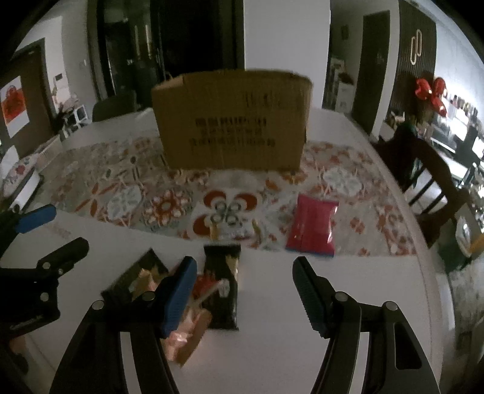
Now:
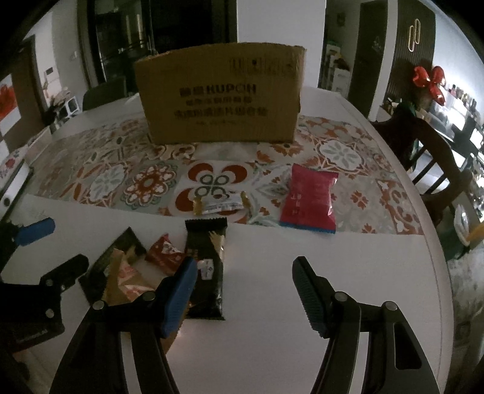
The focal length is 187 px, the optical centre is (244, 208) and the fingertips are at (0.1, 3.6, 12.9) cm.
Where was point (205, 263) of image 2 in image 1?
[222, 282]
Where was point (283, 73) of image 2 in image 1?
[291, 108]
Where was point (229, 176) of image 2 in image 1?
[241, 203]
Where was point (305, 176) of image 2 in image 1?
[309, 205]
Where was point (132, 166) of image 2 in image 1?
[149, 188]
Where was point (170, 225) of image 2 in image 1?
[189, 248]
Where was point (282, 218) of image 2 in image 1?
[287, 244]
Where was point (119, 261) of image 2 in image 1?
[147, 280]
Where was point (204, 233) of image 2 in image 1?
[221, 256]
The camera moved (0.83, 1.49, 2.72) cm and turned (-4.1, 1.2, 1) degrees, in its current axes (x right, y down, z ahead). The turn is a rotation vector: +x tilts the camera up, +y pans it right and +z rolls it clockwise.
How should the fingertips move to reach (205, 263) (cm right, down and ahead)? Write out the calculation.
Match in image 1: (222, 282)
Lens distortion: small
With the camera's turn undone = (222, 282) rotated by (4.1, -1.2, -1) degrees = (220, 267)
Disparity in x = 220 − 205 = 15 px
Pixels from centre = 220 − 244 = -24 px
Depth = (focal length × move right − pixels from centre × move ahead) ÷ disparity = (187 × 0.83 − (-24) × 2.72) ÷ 15 = (155.21 − (-65.28)) ÷ 15 = 220.49 ÷ 15 = 14.7 cm
Right of the camera ≈ -3.2 cm
Down from the camera ≈ 4.5 cm
From the fingertips = (right, down, depth) − fingertips = (-3.2, 4.5, 14.7) − (0.1, 3.6, 12.9) = (-3.3, 0.9, 1.8) cm
Would closing now pinch that exact spot? no
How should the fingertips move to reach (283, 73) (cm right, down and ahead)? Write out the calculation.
Match in image 1: (291, 108)
Lens distortion: too large to triangulate
Depth ≈ 18.0 cm
Right of the camera ≈ 4.7 cm
Down from the camera ≈ -16.4 cm
From the fingertips = (right, down, depth) − fingertips = (4.7, -16.4, 18.0) − (0.1, 3.6, 12.9) = (4.6, -20.0, 5.1) cm
Would closing now pinch that exact spot? no
